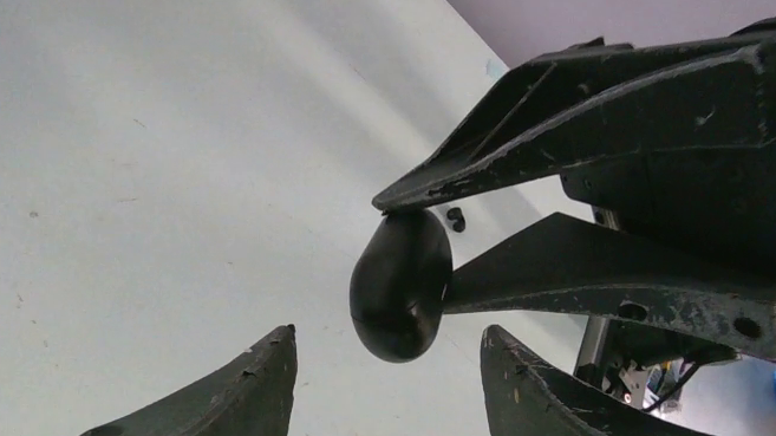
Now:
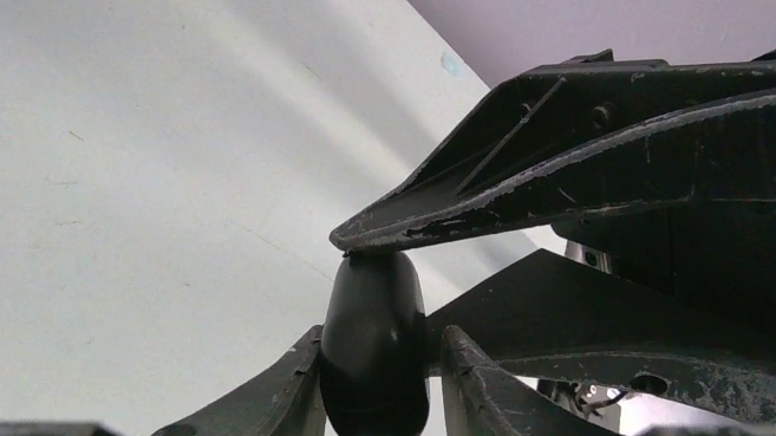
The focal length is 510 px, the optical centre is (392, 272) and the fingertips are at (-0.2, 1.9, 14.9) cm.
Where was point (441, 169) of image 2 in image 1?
[460, 144]
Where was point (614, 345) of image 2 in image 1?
[602, 280]
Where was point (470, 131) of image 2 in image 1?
[483, 111]
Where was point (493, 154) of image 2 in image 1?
[498, 127]
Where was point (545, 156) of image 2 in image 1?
[531, 125]
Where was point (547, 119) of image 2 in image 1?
[543, 97]
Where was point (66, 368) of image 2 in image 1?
[118, 329]
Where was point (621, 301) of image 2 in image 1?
[614, 247]
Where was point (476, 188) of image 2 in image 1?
[483, 155]
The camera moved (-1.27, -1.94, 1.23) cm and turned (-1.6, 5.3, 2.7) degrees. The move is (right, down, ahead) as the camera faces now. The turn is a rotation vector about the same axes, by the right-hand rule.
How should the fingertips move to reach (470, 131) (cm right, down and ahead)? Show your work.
Same point in image 1: (483, 111)
Lens distortion: small
With the camera's turn undone = (483, 111) rotated by (1.6, -5.3, -2.7) degrees = (428, 94)
Parallax in x = 428 - 470 = -42 px
Pixels from centre = 428 - 392 = 36 px
Depth = (focal length · move right - pixels from centre · move ahead) / parallax = (510 · (-1.27) - 36 · 1.23) / (-42) = (-647.7 - 44.28) / (-42) = -691.98 / (-42) = 16.5 cm
Right of the camera = (x - centre x) · depth / focal length = (470 - 392) · 16.5 / 510 = 2.5 cm
Down from the camera = (y - centre y) · depth / focal length = (131 - 272) · 16.5 / 510 = -4.6 cm
Offset = (right, down, depth) - fingertips = (2.5, -4.6, 16.5) - (-0.2, 1.9, 14.9) = (2.7, -6.5, 1.6) cm
Would closing now pinch that exact spot? no
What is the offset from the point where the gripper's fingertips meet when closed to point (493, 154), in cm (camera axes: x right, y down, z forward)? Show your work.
Same point in image 1: (498, 127)
Lens distortion: small
With the camera's turn undone = (498, 127) rotated by (1.6, -5.3, -2.7) degrees = (443, 110)
Parallax in x = 443 - 493 = -50 px
Pixels from centre = 443 - 392 = 51 px
Depth = (focal length · move right - pixels from centre · move ahead) / parallax = (510 · (-1.27) - 51 · 1.23) / (-50) = (-647.7 - 62.73) / (-50) = -710.43 / (-50) = 14.2 cm
Right of the camera = (x - centre x) · depth / focal length = (493 - 392) · 14.2 / 510 = 2.8 cm
Down from the camera = (y - centre y) · depth / focal length = (154 - 272) · 14.2 / 510 = -3.3 cm
Offset = (right, down, depth) - fingertips = (2.8, -3.3, 14.2) - (-0.2, 1.9, 14.9) = (3.0, -5.2, -0.7) cm
Would closing now pinch that exact spot? no
